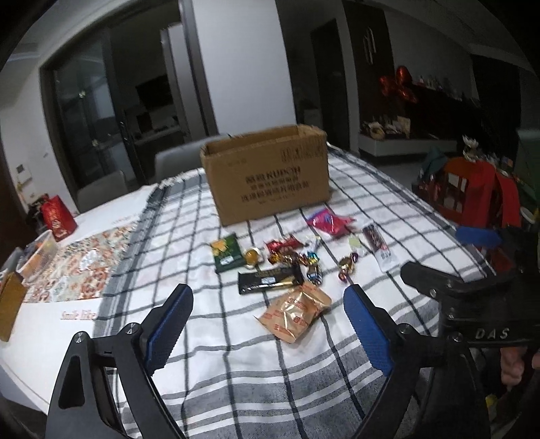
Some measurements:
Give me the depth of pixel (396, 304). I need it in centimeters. 22.1
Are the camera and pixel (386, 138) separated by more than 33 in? Yep.
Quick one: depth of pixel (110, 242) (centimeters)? 46.4
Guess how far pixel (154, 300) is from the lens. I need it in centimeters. 29.0
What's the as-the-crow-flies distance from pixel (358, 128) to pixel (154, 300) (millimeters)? 2822
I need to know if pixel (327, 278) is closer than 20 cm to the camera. Nope.
